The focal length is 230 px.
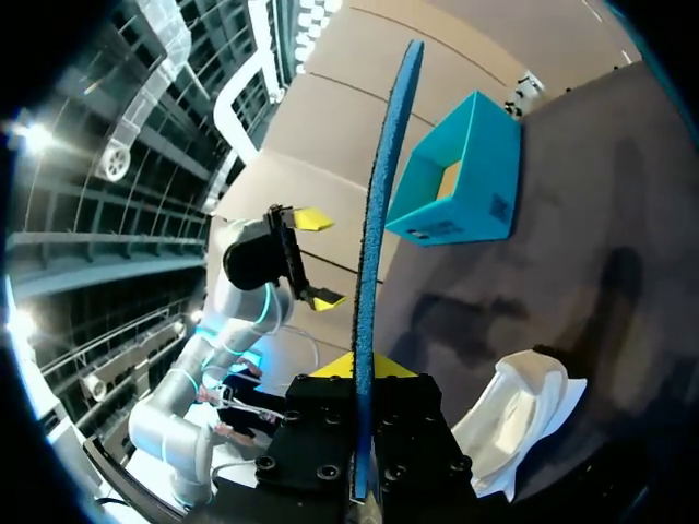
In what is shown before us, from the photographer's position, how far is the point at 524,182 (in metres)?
0.340

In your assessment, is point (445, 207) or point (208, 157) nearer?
point (445, 207)

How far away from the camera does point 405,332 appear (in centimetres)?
59.5

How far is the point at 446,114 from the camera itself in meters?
1.547

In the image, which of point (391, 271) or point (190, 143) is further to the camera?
point (190, 143)

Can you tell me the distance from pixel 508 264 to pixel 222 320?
209.5 centimetres

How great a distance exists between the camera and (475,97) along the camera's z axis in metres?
0.333

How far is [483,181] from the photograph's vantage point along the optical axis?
334 millimetres

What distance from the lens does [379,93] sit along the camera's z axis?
58.26 inches

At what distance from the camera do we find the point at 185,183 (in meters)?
3.907

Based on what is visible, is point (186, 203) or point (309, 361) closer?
point (309, 361)

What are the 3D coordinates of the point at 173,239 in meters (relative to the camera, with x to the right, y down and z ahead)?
(-4.797, -0.729, 4.241)

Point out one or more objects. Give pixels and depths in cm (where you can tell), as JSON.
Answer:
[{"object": "insole", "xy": [382, 218]}, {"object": "sneaker", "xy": [519, 421], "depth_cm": 17.4}]

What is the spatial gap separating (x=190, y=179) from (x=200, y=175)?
312 mm

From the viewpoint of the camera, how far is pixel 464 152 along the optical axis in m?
0.324

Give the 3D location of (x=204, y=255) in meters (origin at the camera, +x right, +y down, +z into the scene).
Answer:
(-4.533, -0.361, 5.373)

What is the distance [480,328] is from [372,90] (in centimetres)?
192.6

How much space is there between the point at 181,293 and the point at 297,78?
6349 millimetres
